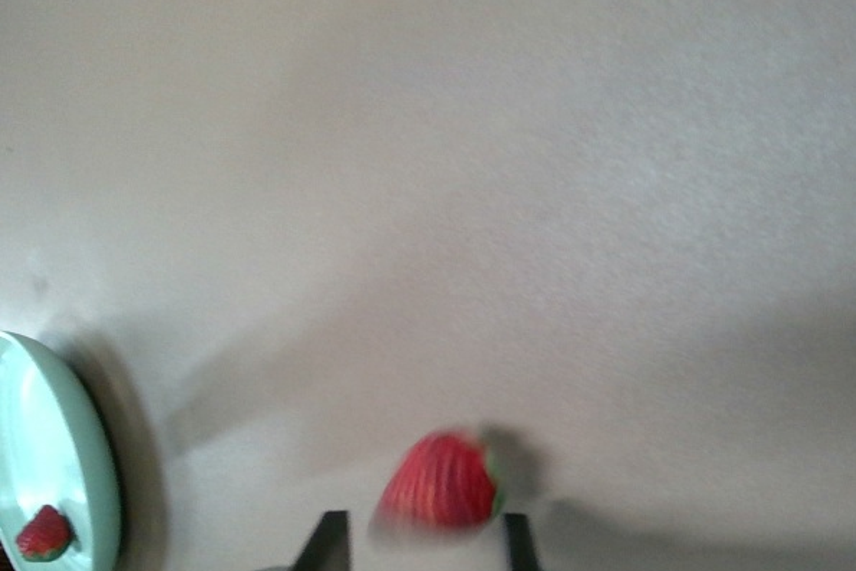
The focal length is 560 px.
(1) As the picture shows it, must the mint-green plate @ x=55, y=458 be moved right or left so that it lines up with the unmoving gripper?
A: right B: left
Solution: A: right
(2) Is the direct distance between the red strawberry @ x=46, y=537 and the gripper's fingertips over 25 centimetres?
A: No B: Yes
Solution: B: Yes
(3) Does forward motion of 11 centimetres put the gripper's fingertips on the near side of the point level with the mint-green plate @ x=55, y=458?
A: No B: Yes
Solution: B: Yes
